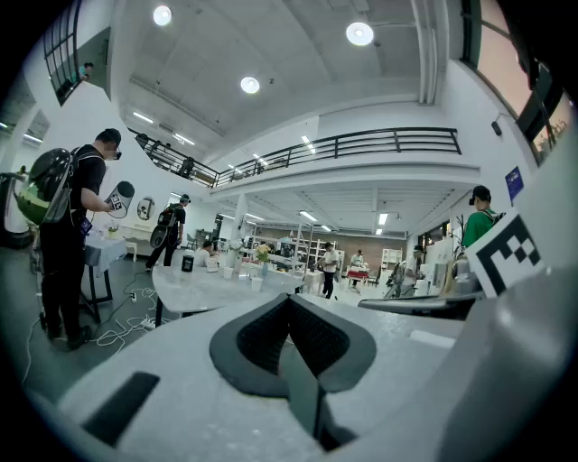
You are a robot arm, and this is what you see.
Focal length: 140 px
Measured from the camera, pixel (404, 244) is 5067 mm away.
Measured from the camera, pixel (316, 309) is 75 mm away.
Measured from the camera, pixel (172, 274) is 697 mm away.
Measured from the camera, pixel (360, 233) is 5821 mm away.
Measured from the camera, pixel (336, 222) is 5916 mm away.
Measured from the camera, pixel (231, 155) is 5196 mm away.
